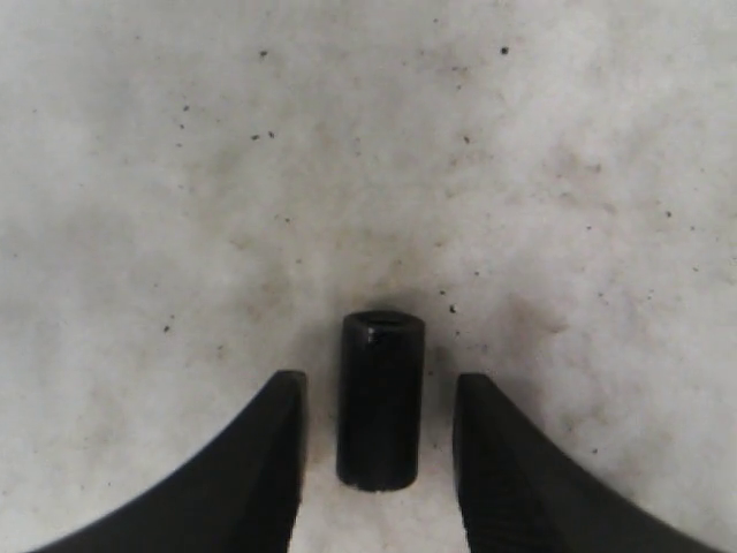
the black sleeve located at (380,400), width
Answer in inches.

0.7 inches.

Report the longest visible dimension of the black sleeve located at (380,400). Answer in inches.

1.5 inches.

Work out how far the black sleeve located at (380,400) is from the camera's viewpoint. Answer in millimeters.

120 millimeters.

